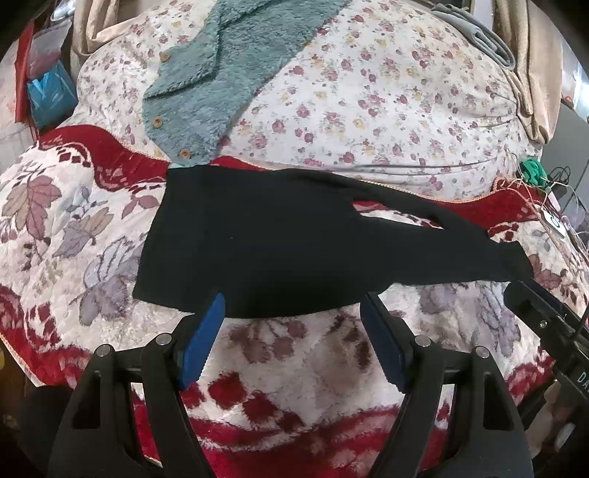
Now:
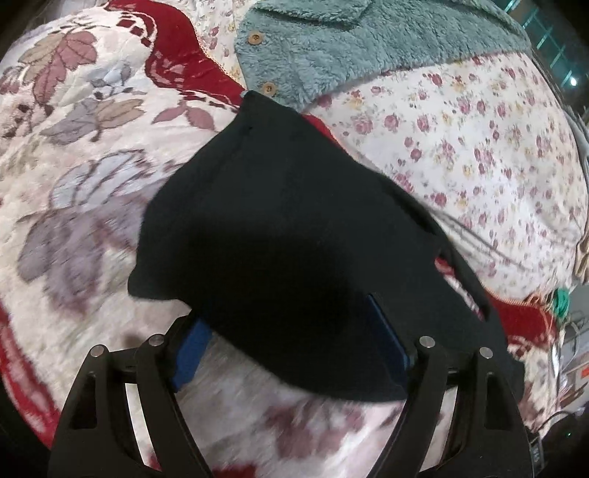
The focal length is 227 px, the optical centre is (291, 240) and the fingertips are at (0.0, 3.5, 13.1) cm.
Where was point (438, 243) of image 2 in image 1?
[348, 193]
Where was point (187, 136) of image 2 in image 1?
[145, 216]
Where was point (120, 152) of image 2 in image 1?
[112, 243]
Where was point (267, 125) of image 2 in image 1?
[184, 187]
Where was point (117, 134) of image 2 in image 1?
[104, 235]
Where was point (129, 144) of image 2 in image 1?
[114, 237]
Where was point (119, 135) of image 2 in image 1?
[106, 235]
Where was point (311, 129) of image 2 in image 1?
[215, 171]
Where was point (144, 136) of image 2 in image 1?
[121, 229]
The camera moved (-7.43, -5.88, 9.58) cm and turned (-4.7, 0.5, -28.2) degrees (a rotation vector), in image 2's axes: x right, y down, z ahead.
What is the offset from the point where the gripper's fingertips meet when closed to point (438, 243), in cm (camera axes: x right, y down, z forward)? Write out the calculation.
In image 1: (348, 193)
Lens distortion: too large to triangulate
Estimated depth ~ 27.0 cm
Right of the camera ~ 20.6 cm
Down from the camera ~ 0.5 cm
From the fingertips = (right, down, depth) - fingertips = (20.6, 0.5, 27.0) - (0.0, 3.5, 13.1) = (20.6, -3.0, 13.9) cm
If I closed now, would that point be between the fingertips? no
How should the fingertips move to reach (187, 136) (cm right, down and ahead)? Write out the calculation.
In image 1: (145, 216)
Lens distortion: too large to triangulate
Estimated depth ~ 17.7 cm
Right of the camera ~ -9.6 cm
Down from the camera ~ -9.6 cm
From the fingertips = (right, down, depth) - fingertips = (-9.6, -9.6, 17.7) - (0.0, 3.5, 13.1) = (-9.6, -13.1, 4.6) cm
If I closed now, would that point be between the fingertips? no
